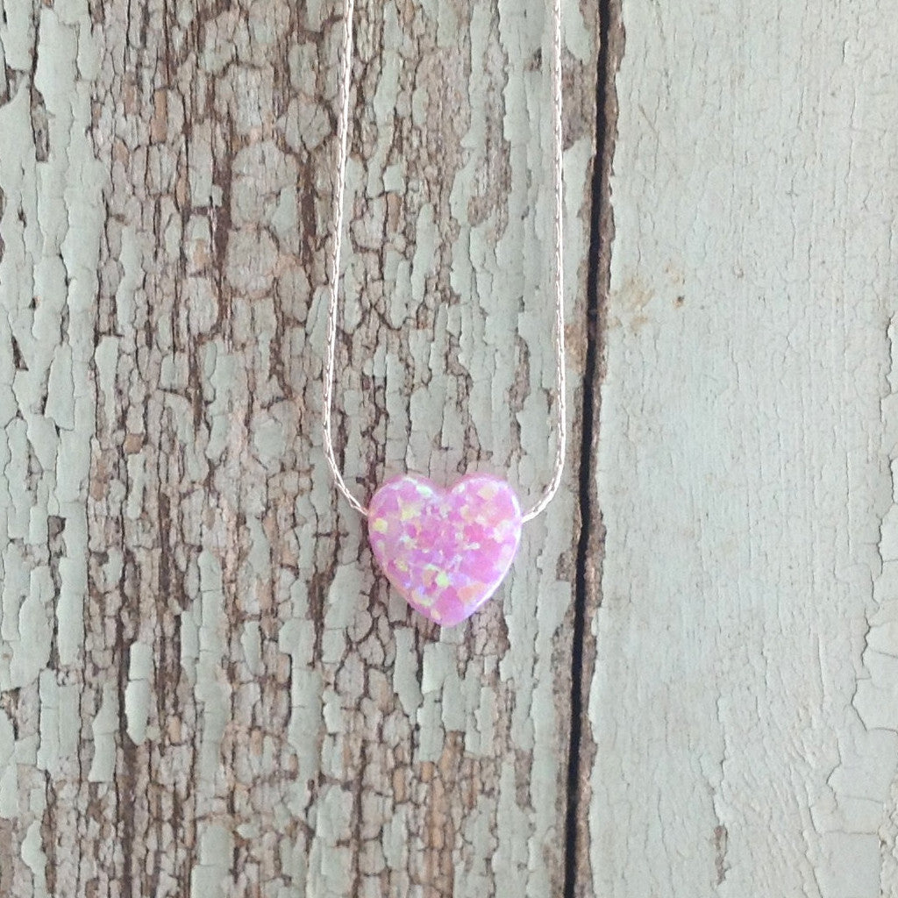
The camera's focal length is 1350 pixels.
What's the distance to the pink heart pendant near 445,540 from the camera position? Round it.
10 centimeters

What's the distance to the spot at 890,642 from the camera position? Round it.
10 centimeters

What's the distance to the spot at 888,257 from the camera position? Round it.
10 centimeters

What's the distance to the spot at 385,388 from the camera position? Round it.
10 centimeters

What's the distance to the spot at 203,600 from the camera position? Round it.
10 centimeters

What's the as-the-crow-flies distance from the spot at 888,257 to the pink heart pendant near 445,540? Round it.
4 centimeters

